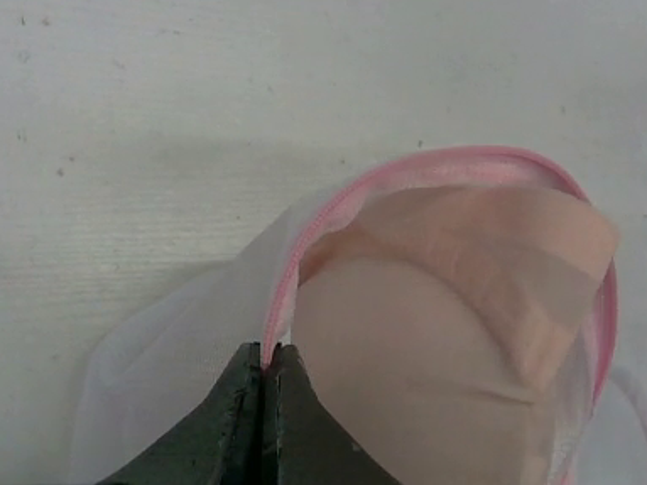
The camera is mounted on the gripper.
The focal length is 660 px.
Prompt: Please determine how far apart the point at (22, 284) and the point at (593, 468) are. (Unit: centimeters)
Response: It comes to 27.5 cm.

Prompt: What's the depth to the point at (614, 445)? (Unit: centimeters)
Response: The depth is 33.3 cm.

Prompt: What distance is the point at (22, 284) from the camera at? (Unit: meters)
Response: The depth is 0.225 m.

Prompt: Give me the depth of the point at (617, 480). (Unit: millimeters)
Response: Looks like 330 mm.

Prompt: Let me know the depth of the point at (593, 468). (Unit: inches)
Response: Estimated at 12.8 in.

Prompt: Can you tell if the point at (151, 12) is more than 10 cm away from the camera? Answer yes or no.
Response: yes

